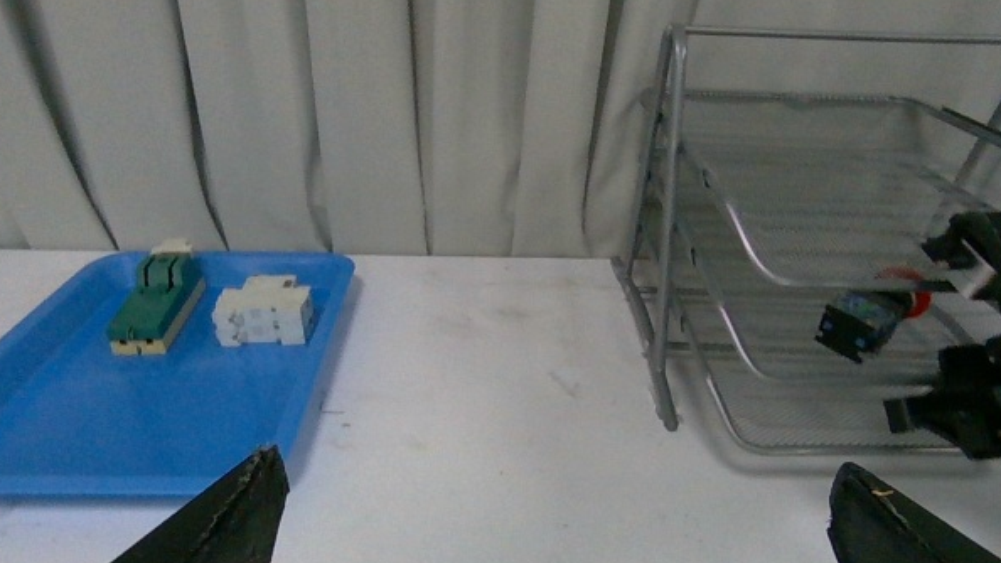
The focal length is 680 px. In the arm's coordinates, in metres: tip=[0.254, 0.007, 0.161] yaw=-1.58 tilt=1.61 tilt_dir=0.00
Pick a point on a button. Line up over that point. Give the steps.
Button: pixel (868, 319)
Going straight down, the gripper lands: below the image
Gap right in the image ≈ 0.214 m
Gap up in the image ≈ 0.260 m
Image right, in the arm's axes = (cos(yaw), sin(yaw)) = (cos(-1.58), sin(-1.58)) = (-0.009, -1.000)
Image up, in the arm's axes = (-sin(yaw), cos(yaw)) = (1.000, -0.009)
Move = gap right × image right + gap up × image up = 0.214 × (-0.009, -1.000) + 0.260 × (1.000, -0.009) = (0.258, -0.216) m
Target = tip + move = (0.254, 0.007) + (0.258, -0.216) = (0.512, -0.209) m
Length of the move = √(0.258² + (-0.216)²) = 0.336 m
Lined up already (within 0.02 m)? 0.336 ≥ 0.02, so no
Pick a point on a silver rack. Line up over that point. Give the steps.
Silver rack: pixel (755, 238)
Going straight down, the gripper lands: below the image
Gap right in the image ≈ 0.142 m
Gap up in the image ≈ 0.272 m
Image right, in the arm's axes = (cos(yaw), sin(yaw)) = (cos(-1.58), sin(-1.58)) = (-0.009, -1.000)
Image up, in the arm's axes = (-sin(yaw), cos(yaw)) = (1.000, -0.009)
Move = gap right × image right + gap up × image up = 0.142 × (-0.009, -1.000) + 0.272 × (1.000, -0.009) = (0.271, -0.144) m
Target = tip + move = (0.254, 0.007) + (0.271, -0.144) = (0.525, -0.137) m
Length of the move = √(0.271² + (-0.144)²) = 0.307 m
Lined up already (within 0.02 m)? 0.307 ≥ 0.02, so no
